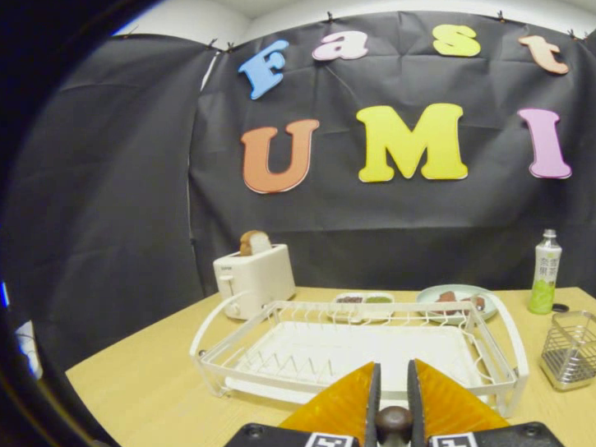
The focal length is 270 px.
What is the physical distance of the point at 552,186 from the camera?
52.9 centimetres

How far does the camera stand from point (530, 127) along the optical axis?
55.5 centimetres

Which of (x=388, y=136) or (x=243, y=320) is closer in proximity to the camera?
(x=243, y=320)

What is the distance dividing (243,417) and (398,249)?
675mm

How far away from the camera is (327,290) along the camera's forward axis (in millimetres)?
776

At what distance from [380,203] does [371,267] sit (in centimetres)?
23.3

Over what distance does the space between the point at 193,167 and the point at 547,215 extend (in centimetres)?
135.8

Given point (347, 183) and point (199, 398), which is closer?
point (199, 398)

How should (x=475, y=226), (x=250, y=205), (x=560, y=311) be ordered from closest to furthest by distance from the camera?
(x=560, y=311) → (x=475, y=226) → (x=250, y=205)

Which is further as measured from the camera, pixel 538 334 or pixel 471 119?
pixel 471 119

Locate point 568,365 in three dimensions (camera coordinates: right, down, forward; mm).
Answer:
(302, 191, 139)

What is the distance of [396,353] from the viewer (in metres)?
0.348

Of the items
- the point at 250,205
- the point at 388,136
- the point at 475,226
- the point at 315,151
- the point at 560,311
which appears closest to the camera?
the point at 560,311

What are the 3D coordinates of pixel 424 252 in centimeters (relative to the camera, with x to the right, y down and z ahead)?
(37.6, 9.7, 72.3)

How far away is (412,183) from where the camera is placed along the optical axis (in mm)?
745

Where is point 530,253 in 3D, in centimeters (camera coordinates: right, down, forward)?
(68.7, 8.4, 56.5)

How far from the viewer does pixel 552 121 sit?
20.10 inches

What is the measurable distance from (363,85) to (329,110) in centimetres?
16.0

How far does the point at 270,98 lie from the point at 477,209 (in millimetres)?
895

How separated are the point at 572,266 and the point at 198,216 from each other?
141.2cm

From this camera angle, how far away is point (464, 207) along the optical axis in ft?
2.202

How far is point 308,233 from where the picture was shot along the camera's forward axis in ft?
2.905

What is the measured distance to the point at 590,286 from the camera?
0.432 meters
